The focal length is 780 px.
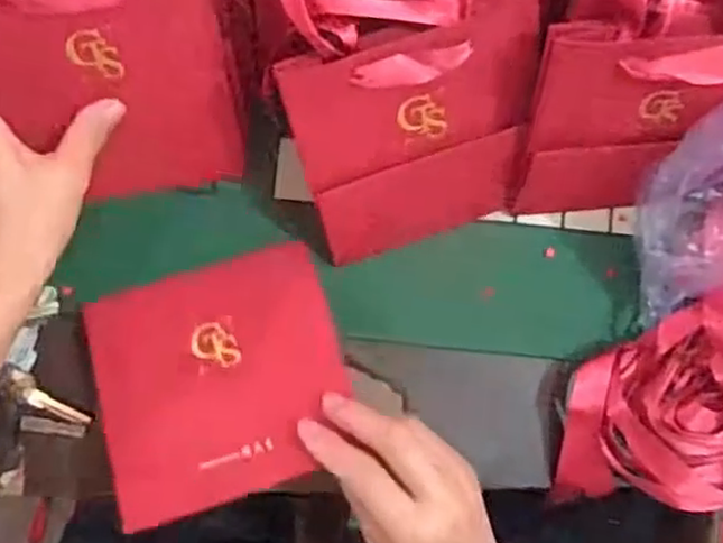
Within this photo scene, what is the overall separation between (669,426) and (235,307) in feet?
0.870

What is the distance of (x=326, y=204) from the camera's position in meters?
0.451

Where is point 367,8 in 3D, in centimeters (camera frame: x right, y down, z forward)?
(0.3, -13.3, 39.8)

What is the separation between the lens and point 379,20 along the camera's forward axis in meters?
0.401

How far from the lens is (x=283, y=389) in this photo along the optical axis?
1.462ft

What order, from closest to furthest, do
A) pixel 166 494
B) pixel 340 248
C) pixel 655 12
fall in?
pixel 655 12, pixel 166 494, pixel 340 248

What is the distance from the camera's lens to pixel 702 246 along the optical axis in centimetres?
45.7

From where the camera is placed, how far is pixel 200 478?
427 mm

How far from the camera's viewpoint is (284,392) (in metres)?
0.445

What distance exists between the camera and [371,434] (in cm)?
40.8

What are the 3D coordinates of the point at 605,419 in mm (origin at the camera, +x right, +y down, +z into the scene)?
(146, 88, 465)

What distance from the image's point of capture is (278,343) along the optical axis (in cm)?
45.6

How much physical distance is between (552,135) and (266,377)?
0.692ft

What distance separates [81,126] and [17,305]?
0.104 meters

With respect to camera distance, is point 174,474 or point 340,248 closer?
point 174,474

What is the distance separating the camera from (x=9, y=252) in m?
0.400

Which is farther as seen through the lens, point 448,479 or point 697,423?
point 697,423

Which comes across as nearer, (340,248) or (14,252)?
(14,252)

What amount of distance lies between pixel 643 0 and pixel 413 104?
12.5cm

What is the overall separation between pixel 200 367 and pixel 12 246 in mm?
121

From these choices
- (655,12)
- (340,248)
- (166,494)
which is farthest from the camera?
(340,248)

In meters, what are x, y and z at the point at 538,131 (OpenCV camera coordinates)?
(0.097, -0.077, 0.430)

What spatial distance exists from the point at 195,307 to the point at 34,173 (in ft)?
0.388
